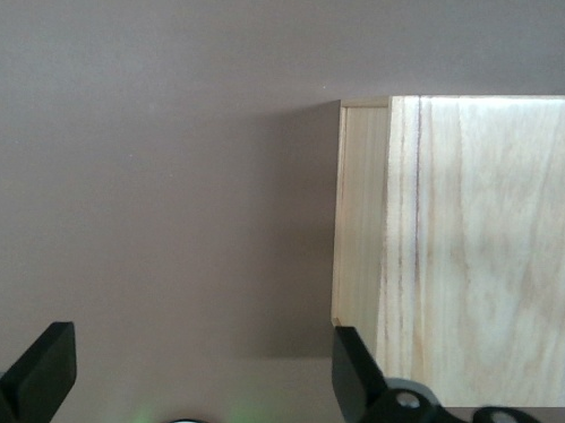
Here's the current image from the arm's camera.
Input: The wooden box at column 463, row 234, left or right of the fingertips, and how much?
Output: 9.8 inches to the right
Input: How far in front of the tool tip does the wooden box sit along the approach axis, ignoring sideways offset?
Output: ~11.4 inches
